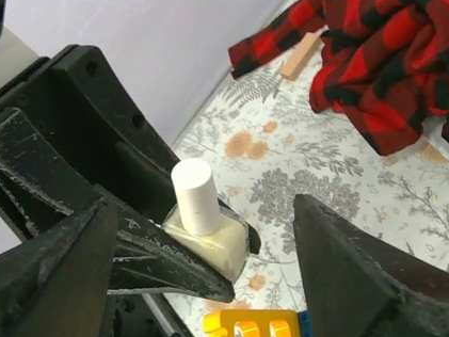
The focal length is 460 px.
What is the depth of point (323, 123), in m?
0.594
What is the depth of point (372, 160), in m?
0.521
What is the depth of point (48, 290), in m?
0.086
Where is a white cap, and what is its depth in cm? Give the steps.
Position in the image: (190, 175)
Endpoints: (177, 201), (217, 192)
Apparent size = √((217 - 177)² + (201 - 192)²) = 41 px
Physical size ≈ 1.6 cm
Distance = focal length · physical size / apparent size = 460 · 1.6 / 41 = 18.0 cm
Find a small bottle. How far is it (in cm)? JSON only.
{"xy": [203, 224], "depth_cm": 18.8}
